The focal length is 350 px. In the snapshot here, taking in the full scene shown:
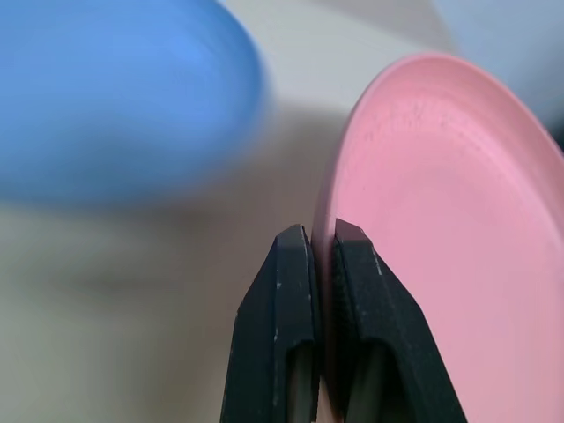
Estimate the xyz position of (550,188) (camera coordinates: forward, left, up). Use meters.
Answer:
(0.210, -0.167, 0.015)

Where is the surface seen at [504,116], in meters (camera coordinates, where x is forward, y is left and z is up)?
(0.190, -0.125, 0.053)

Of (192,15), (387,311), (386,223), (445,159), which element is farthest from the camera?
(192,15)

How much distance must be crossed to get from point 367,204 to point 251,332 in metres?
0.08

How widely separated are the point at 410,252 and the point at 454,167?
0.07 metres

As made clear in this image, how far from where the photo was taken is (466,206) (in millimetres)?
176

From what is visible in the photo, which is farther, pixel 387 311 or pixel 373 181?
pixel 373 181

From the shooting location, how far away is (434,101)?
0.17 m

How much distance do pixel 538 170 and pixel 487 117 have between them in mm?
54

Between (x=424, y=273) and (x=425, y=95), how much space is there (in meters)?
0.08

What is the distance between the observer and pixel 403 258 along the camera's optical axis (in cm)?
13.4

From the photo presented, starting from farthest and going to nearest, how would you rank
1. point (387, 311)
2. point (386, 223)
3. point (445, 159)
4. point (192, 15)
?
point (192, 15), point (445, 159), point (386, 223), point (387, 311)

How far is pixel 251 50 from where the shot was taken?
0.22 meters

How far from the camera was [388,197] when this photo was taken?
5.51 inches

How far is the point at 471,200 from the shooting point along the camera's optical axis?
0.591 feet

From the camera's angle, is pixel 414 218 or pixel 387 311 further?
pixel 414 218

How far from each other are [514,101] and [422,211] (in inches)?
3.74

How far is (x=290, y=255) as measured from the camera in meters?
0.07

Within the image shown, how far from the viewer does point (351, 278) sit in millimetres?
68

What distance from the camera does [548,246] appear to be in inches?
8.18

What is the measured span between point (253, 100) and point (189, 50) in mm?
66

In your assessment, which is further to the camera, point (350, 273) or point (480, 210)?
point (480, 210)

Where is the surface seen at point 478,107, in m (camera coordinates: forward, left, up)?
(0.183, -0.107, 0.056)
